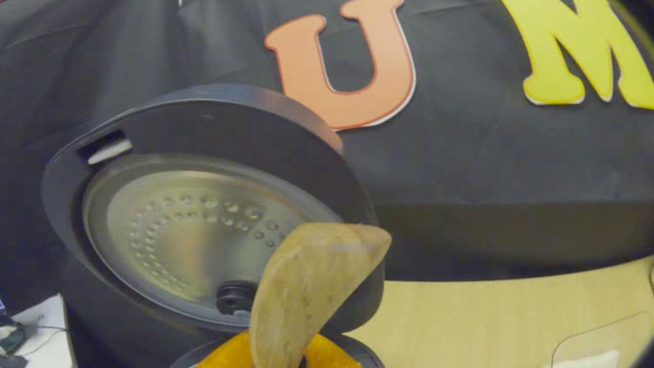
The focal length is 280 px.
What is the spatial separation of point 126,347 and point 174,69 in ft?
3.491

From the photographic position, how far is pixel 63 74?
0.569 metres

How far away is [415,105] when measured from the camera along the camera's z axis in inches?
18.57

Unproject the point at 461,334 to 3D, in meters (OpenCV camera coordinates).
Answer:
(0.213, 0.233, 0.328)

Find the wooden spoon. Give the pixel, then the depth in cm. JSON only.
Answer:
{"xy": [307, 293], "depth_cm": 8.2}

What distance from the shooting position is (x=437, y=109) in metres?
0.452

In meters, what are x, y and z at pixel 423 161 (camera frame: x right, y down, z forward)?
(0.174, -0.049, 0.489)

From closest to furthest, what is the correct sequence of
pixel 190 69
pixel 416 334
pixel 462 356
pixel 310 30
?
1. pixel 462 356
2. pixel 416 334
3. pixel 310 30
4. pixel 190 69

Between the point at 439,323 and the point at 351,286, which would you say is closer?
the point at 351,286

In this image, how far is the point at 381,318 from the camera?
16.38 inches

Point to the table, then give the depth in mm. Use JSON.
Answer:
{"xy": [487, 336], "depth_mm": 306}

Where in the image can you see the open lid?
[193, 228]

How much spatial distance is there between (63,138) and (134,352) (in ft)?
3.018

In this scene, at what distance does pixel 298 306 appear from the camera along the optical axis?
0.081m

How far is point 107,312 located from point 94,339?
143 millimetres

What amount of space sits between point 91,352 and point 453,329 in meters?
1.115

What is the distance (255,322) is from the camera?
0.263 ft

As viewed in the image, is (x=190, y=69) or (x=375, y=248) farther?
(x=190, y=69)

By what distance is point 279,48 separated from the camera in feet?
1.881

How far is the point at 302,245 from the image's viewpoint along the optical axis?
82 mm
